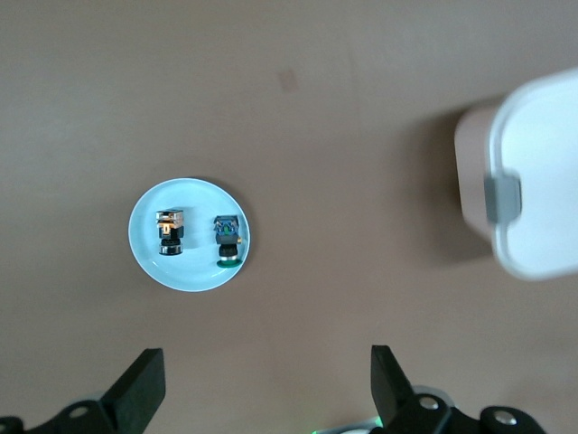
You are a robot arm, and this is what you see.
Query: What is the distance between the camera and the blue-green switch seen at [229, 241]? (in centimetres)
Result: approx. 53.3 cm
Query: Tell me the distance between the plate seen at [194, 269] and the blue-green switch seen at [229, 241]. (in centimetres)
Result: approx. 9.0 cm
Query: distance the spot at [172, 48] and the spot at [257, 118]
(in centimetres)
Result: approx. 14.9 cm
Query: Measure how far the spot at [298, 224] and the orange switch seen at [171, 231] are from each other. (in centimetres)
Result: approx. 19.5 cm
